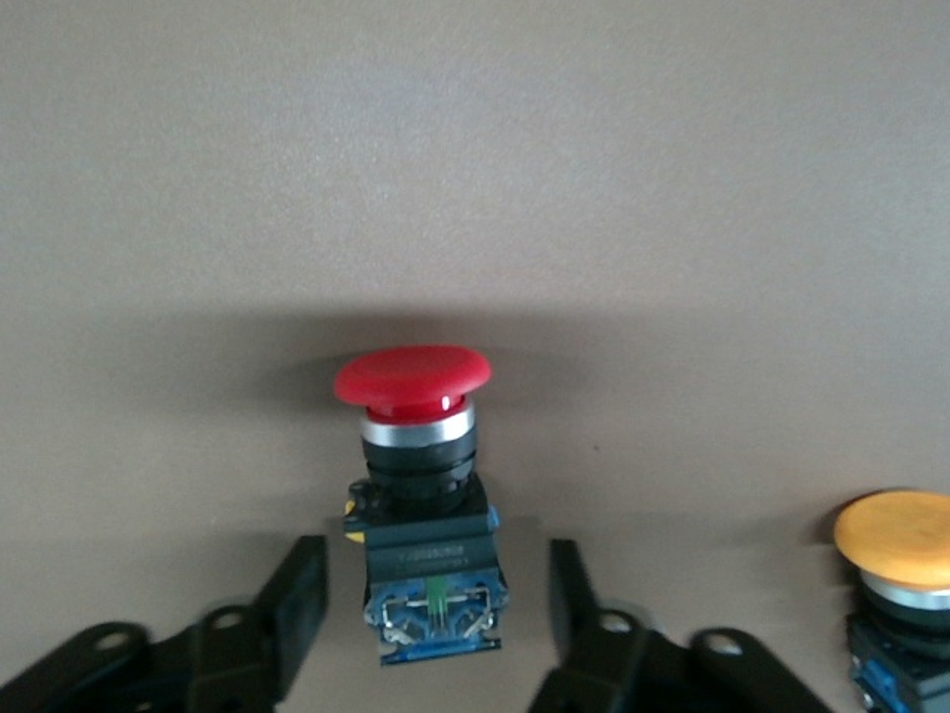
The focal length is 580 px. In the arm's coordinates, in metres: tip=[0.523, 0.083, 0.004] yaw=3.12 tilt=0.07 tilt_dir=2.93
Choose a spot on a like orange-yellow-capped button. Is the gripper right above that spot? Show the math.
Like orange-yellow-capped button: pixel (900, 572)
Going straight down, the gripper lands at: (441, 568)
Offset right in the picture ≈ 0.123 m
Offset up in the picture ≈ 0.003 m
Picture right, in the arm's axes = (cos(yaw), sin(yaw)) = (cos(3.12), sin(3.12)) = (-1.000, 0.022)
Picture up, in the arm's axes = (-sin(yaw), cos(yaw)) = (-0.022, -1.000)
Move = offset right × picture right + offset up × picture up = 0.123 × (-1.000, 0.022) + 0.003 × (-0.022, -1.000) = (-0.123, 0.000) m
Goal = tip + move = (0.523, 0.083) + (-0.123, 0.000) = (0.400, 0.083) m
Distance to move = √((-0.123)² + 0.000²) = 0.123 m
Lined up (within 0.02 m)? 0.123 ≥ 0.02, so no
